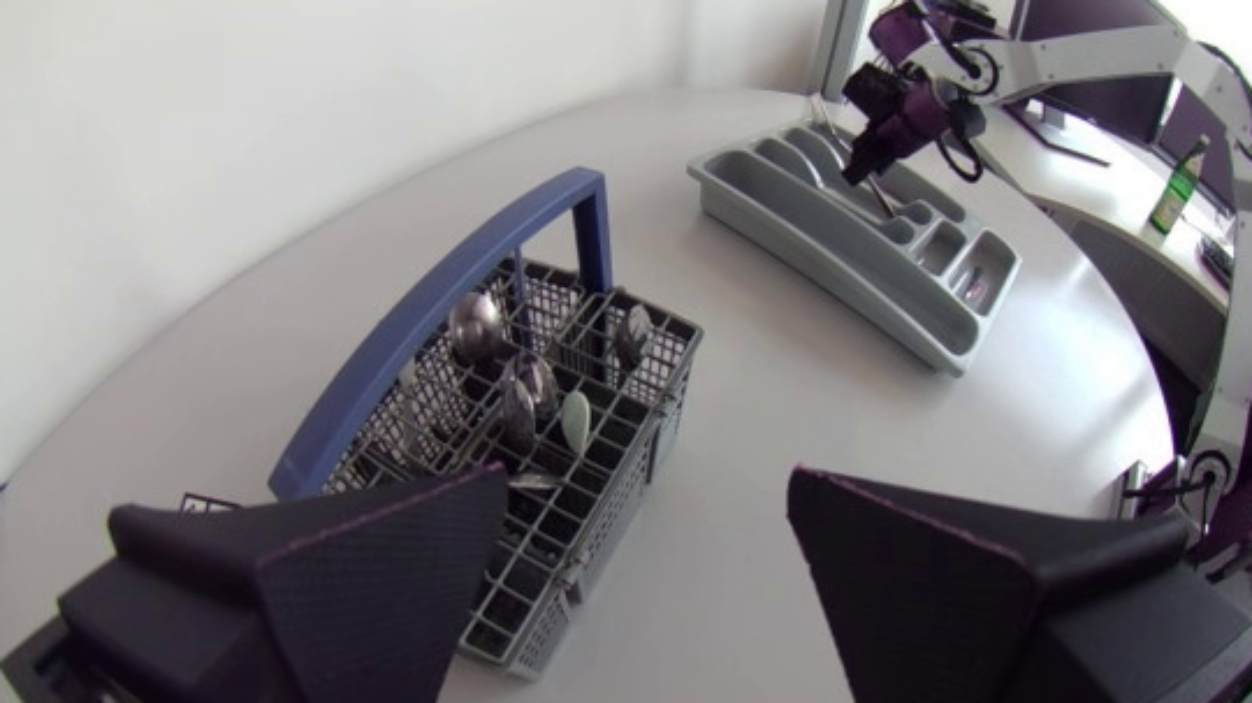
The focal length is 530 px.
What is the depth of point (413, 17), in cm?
49.1
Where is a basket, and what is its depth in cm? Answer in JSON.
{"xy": [404, 414], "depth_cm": 25.6}
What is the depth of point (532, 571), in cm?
21.3
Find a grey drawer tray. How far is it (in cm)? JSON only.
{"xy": [919, 270], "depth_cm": 48.7}
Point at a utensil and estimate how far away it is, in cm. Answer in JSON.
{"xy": [476, 325], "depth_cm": 26.3}
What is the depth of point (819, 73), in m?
0.862
